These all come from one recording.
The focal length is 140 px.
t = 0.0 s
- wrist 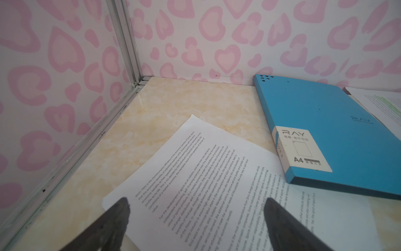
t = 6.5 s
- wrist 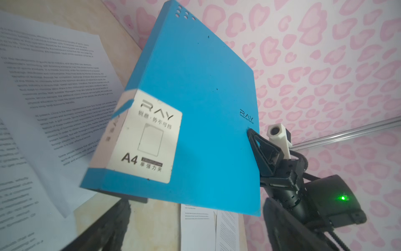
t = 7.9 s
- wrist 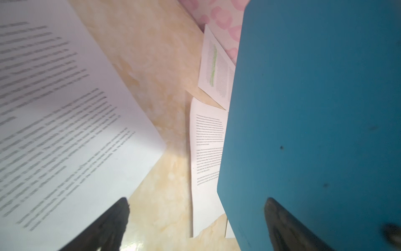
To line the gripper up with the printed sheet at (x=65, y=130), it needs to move 15.1 cm to the left.
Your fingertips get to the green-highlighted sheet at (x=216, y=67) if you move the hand 7.7 cm to the right, 3.9 cm up and 43.3 cm forward.
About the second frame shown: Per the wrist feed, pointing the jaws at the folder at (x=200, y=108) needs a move up.
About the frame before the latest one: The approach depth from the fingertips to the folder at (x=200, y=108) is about 12.7 cm.
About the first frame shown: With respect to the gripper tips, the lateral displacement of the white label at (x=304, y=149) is 17.6 cm to the right.
